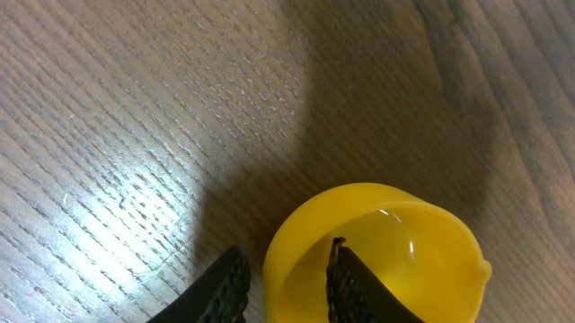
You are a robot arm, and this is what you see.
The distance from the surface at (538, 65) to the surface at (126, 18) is 153 mm.
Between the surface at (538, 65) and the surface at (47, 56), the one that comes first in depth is the surface at (47, 56).
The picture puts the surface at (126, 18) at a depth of 90 mm.
